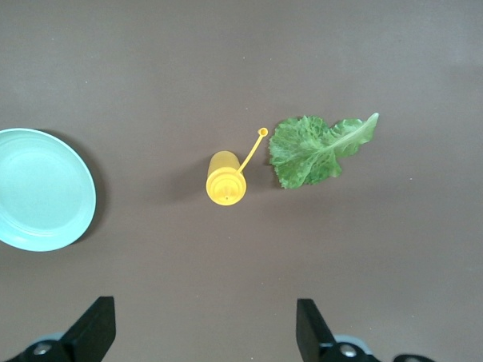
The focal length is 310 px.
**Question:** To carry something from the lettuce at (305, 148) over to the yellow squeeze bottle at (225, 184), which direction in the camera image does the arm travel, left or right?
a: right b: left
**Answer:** b

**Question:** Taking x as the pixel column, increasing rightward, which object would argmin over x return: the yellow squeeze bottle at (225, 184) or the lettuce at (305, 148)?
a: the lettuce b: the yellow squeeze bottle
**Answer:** b

